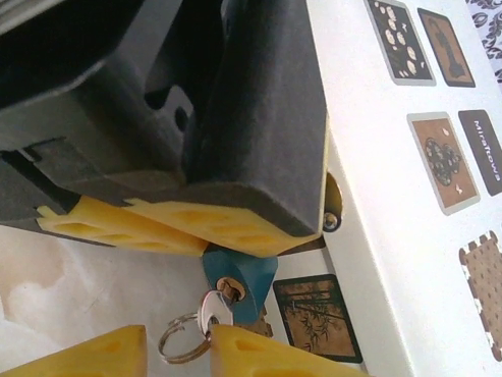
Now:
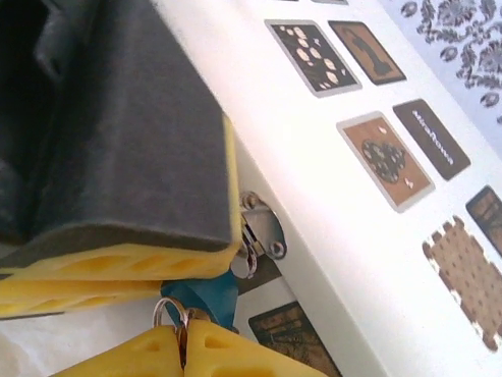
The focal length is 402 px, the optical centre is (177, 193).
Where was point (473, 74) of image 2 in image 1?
out of view
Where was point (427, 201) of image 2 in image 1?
[471, 210]
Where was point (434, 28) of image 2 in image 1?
[496, 45]
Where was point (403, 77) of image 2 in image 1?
[473, 84]
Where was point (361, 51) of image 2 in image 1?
[442, 49]
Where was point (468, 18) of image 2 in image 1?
out of view
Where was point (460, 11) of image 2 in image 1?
out of view
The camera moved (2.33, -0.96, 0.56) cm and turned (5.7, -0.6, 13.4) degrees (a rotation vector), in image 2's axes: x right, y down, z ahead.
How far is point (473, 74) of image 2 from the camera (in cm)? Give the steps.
In image 1: out of view, so can't triangulate
Depth: about 39.0 cm
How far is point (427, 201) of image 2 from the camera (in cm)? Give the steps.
In image 1: (471, 210)
Lens distortion: small
Without the rotation = (471, 210) rotated by (-5.7, 0.6, -13.4) degrees = (478, 180)
Disparity in x = 478 - 427 = 51 px
Pixels from centre = 478 - 177 = 301 px
Depth = (focal length * move right - pixels from centre * move ahead) / disparity = (402 * 2.33 - 301 * 0.56) / 51 = (936.66 - 168.56) / 51 = 768.1 / 51 = 15.1 cm
